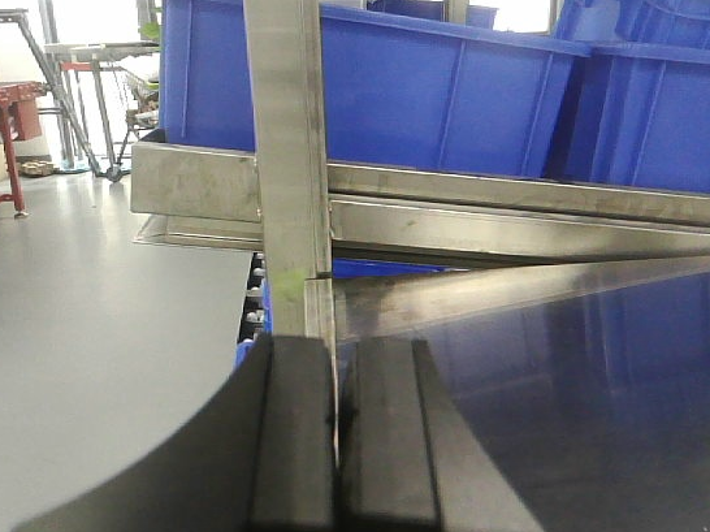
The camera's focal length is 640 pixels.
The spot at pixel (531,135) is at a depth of 72.3 centimetres.
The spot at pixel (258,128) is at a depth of 55.9 centimetres.
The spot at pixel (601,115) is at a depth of 69.1 centimetres.
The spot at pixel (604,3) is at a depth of 77.6 centimetres.
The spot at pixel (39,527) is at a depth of 6.4 centimetres.
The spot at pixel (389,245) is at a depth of 61.8 centimetres.
